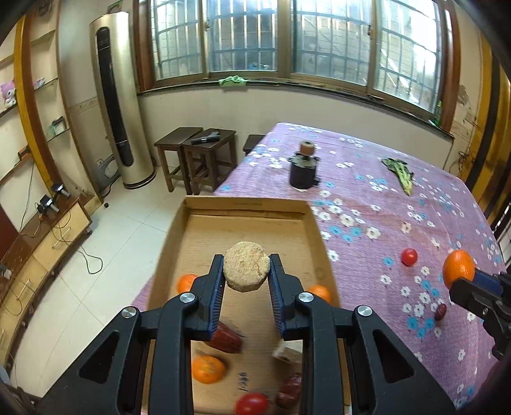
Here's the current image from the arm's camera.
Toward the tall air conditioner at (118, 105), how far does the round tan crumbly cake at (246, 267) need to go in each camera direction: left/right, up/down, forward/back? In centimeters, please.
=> 105.8 cm to the left, 89.2 cm up, 111.7 cm forward
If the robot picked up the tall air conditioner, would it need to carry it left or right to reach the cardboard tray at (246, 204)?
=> right
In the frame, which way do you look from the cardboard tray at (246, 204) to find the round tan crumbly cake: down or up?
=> down
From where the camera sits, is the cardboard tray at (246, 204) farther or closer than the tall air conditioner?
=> closer
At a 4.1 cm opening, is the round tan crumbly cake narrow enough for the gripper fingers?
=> yes
